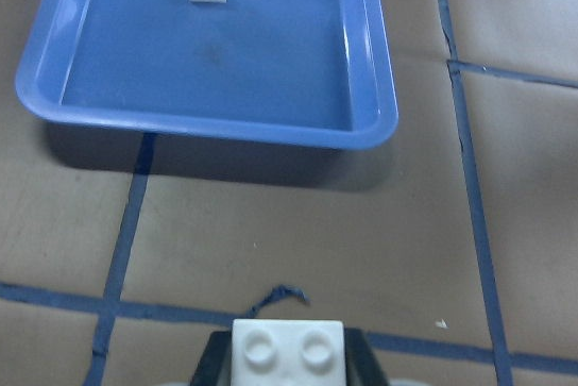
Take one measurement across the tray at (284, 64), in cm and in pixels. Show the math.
Physical span ~ 26.6 cm
Edges: (29, 37), (385, 37)
Apparent span = 385 - 29 = 356 px
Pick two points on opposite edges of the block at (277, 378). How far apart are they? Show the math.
Physical span ~ 3.1 cm
Edges: (232, 378), (345, 378)
Apparent span = 345 - 232 = 113 px
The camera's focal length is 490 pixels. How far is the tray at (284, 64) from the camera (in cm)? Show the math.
Distance = focal length * physical span / apparent span = 490 * 26.6 / 356 = 36.6 cm
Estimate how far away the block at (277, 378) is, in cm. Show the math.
Distance = focal length * physical span / apparent span = 490 * 3.1 / 113 = 13.4 cm
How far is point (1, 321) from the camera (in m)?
0.278
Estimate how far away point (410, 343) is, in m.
0.296
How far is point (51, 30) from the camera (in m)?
0.360
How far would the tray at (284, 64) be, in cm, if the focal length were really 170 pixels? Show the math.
Distance = focal length * physical span / apparent span = 170 * 26.6 / 356 = 12.7 cm
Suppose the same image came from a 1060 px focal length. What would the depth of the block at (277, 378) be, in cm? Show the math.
Distance = focal length * physical span / apparent span = 1060 * 3.1 / 113 = 29.1 cm
